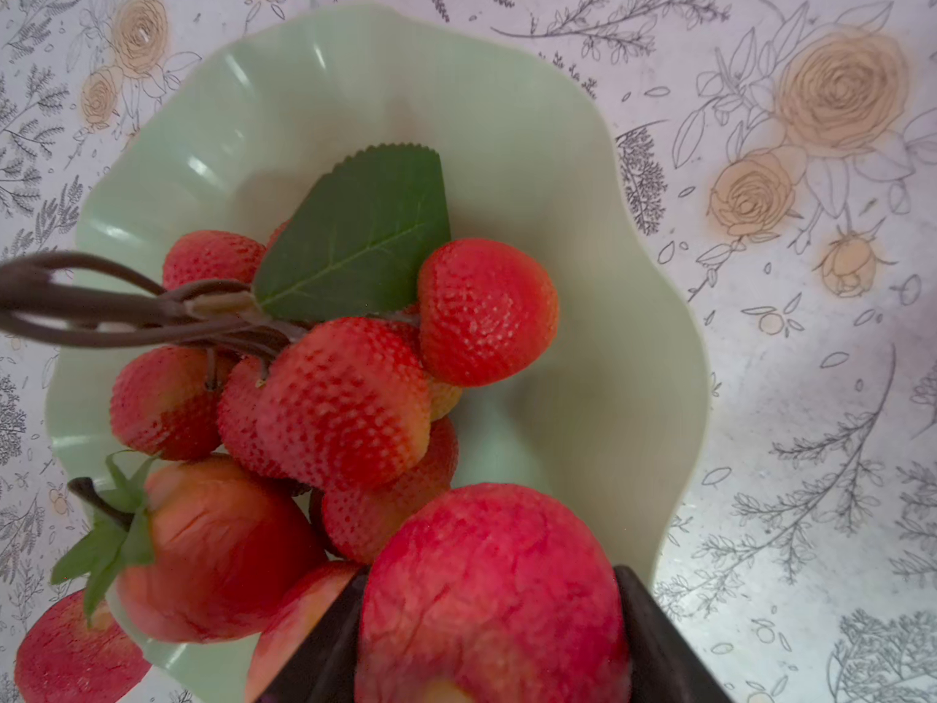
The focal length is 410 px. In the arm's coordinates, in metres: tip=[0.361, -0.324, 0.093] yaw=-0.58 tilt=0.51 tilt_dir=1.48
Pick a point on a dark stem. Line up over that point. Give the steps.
Dark stem: at (118, 514)
Going straight down, the gripper lands at: (496, 587)
Error right in the image: about -0.112 m
Error up in the image: about 0.005 m
Image right, in the arm's axes = (cos(yaw), sin(yaw)) = (cos(-0.58), sin(-0.58)) = (0.836, -0.548)
Image up, in the arm's axes = (-sin(yaw), cos(yaw)) = (0.548, 0.836)
Move = error right * image right + error up * image up = -0.112 * (0.836, -0.548) + 0.005 * (0.548, 0.836) = (-0.091, 0.066) m
Goal = tip + move = (0.361, -0.324) + (-0.091, 0.066) = (0.270, -0.258) m
Length of the move = sqrt((-0.091)^2 + 0.066^2) = 0.112 m
Lined up before moving (within 0.02 m)? 0.112 >= 0.02, so no
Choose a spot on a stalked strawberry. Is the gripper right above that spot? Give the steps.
Stalked strawberry: at (487, 292)
Going straight down, the gripper lands at: (496, 587)
Error right in the image: about -0.004 m
Error up in the image: about 0.063 m
Image right, in the arm's axes = (cos(yaw), sin(yaw)) = (cos(-0.58), sin(-0.58)) = (0.836, -0.548)
Image up, in the arm's axes = (-sin(yaw), cos(yaw)) = (0.548, 0.836)
Move = error right * image right + error up * image up = -0.004 * (0.836, -0.548) + 0.063 * (0.548, 0.836) = (0.031, 0.055) m
Goal = tip + move = (0.361, -0.324) + (0.031, 0.055) = (0.392, -0.269) m
Length of the move = sqrt(0.031^2 + 0.055^2) = 0.063 m
Lined up (within 0.02 m)? 0.063 >= 0.02, so no
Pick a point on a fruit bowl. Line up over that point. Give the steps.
Fruit bowl: at (307, 84)
Going straight down, the gripper lands at: (496, 587)
Error right in the image: about -0.072 m
Error up in the image: about 0.132 m
Image right, in the arm's axes = (cos(yaw), sin(yaw)) = (cos(-0.58), sin(-0.58)) = (0.836, -0.548)
Image up, in the arm's axes = (-sin(yaw), cos(yaw)) = (0.548, 0.836)
Move = error right * image right + error up * image up = -0.072 * (0.836, -0.548) + 0.132 * (0.548, 0.836) = (0.012, 0.150) m
Goal = tip + move = (0.361, -0.324) + (0.012, 0.150) = (0.373, -0.174) m
Length of the move = sqrt(0.012^2 + 0.150^2) = 0.150 m
Lined up before moving (within 0.02 m)? 0.150 >= 0.02, so no
